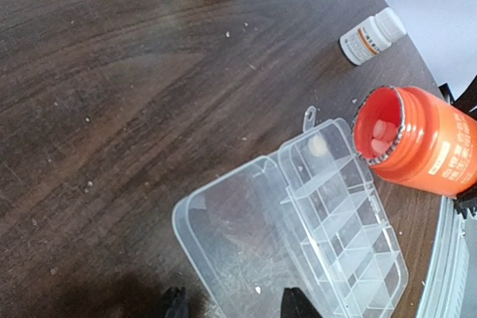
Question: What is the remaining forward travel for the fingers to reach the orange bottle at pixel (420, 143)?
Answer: Something like 47 millimeters.

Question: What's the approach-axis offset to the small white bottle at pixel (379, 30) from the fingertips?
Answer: Approximately 178 millimeters.

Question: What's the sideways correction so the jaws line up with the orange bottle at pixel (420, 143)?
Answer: Should be 87 millimeters to the right.

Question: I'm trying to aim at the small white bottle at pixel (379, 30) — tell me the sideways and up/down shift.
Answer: The offset is 125 millimeters to the right and 92 millimeters up.

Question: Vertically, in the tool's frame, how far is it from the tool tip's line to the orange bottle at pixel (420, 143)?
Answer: Move 41 millimeters up.

